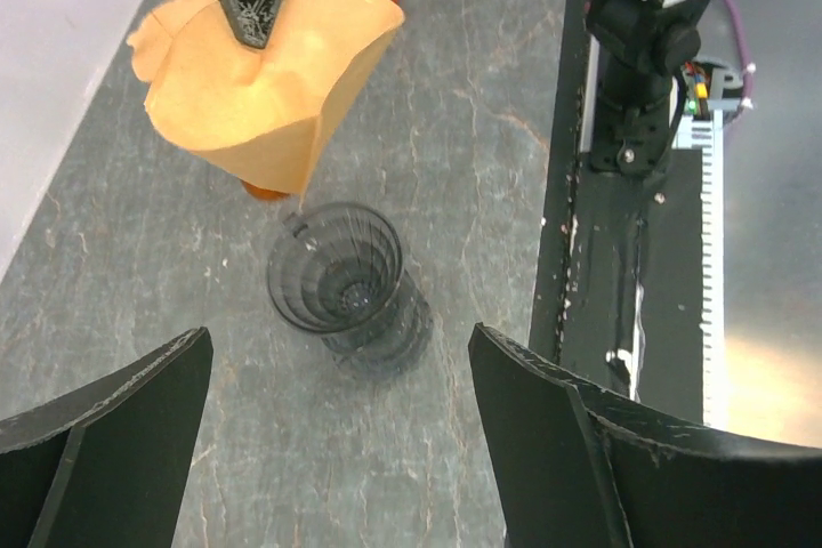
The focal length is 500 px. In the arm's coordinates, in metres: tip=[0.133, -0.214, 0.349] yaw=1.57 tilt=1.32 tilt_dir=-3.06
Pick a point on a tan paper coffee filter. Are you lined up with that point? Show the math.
Tan paper coffee filter: at (248, 105)
Spot straight below the gripper: (456, 445)
Error right in the picture ≈ -0.040 m
Error up in the picture ≈ 0.102 m
Picture right, in the arm's axes = (cos(yaw), sin(yaw)) = (cos(1.57), sin(1.57)) = (0.001, 1.000)
Picture up, in the arm's axes = (-sin(yaw), cos(yaw)) = (-1.000, 0.001)
Move = error right × picture right + error up × picture up = -0.040 × (0.001, 1.000) + 0.102 × (-1.000, 0.001) = (-0.102, -0.040) m
Target = tip + move = (0.133, -0.214) + (-0.102, -0.040) = (0.031, -0.254) m
Length of the move = √((-0.102)² + (-0.040)²) = 0.110 m
Lined up (within 0.02 m)? 0.110 ≥ 0.02, so no
